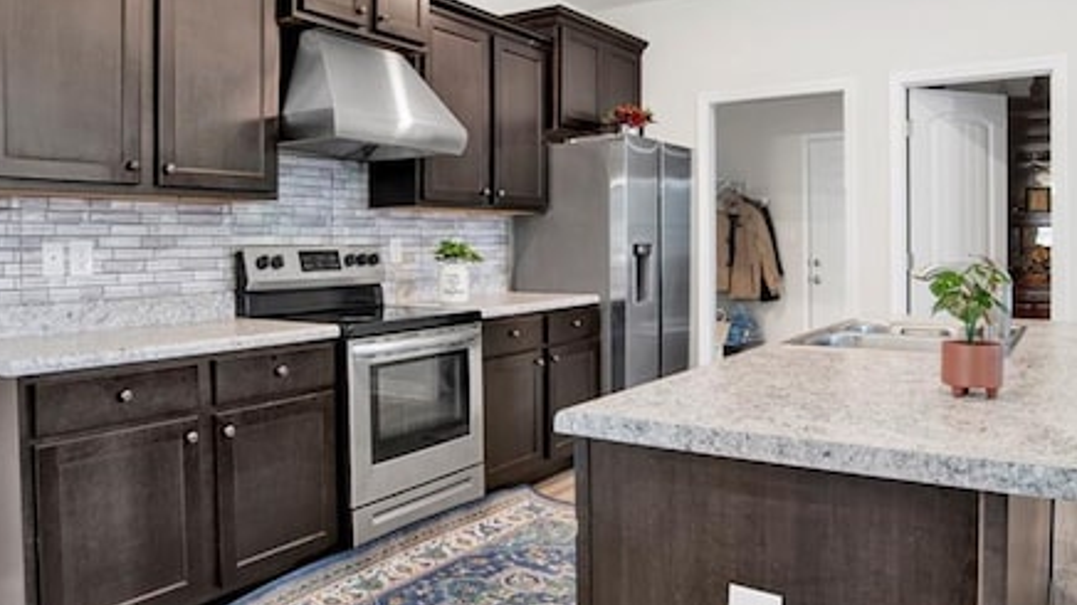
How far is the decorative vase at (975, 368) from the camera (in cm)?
144.3
